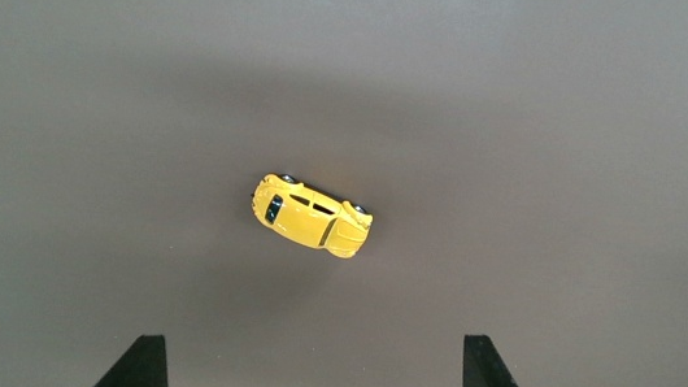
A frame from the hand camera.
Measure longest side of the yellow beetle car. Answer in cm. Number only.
10.5
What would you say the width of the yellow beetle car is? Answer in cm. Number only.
4.6
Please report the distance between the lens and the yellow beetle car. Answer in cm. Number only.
42.1
